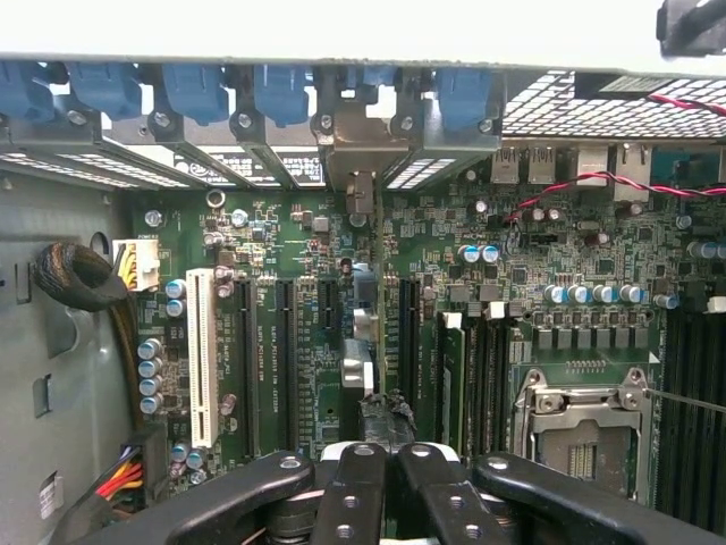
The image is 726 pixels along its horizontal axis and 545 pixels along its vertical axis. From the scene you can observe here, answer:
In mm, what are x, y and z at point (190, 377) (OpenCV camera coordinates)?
(-83, 48, 213)

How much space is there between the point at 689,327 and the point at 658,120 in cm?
12.7

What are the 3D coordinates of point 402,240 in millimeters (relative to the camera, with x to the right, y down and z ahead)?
(20, -19, 225)

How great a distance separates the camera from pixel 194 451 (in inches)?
8.83

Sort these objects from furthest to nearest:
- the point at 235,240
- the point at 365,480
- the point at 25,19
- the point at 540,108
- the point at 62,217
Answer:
the point at 235,240
the point at 62,217
the point at 540,108
the point at 365,480
the point at 25,19

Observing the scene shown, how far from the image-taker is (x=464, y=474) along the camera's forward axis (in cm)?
10.0

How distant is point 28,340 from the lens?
156 mm

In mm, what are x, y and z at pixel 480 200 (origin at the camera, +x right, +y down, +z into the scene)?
(58, -38, 218)

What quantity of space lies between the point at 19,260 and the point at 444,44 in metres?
0.156

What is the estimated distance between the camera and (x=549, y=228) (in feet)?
0.747

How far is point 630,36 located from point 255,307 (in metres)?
0.187

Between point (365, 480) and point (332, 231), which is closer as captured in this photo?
point (365, 480)

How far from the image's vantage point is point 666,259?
233mm

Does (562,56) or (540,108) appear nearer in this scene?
(562,56)

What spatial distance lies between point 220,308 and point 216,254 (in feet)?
0.087

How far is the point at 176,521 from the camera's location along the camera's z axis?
78mm

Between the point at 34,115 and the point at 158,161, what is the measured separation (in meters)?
0.047

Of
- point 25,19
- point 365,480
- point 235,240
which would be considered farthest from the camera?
point 235,240

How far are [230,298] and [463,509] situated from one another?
6.52 inches

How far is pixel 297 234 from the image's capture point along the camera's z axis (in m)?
0.222

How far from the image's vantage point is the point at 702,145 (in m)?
0.199

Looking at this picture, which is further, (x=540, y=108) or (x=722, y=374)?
(x=722, y=374)

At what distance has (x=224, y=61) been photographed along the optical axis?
2.89 inches
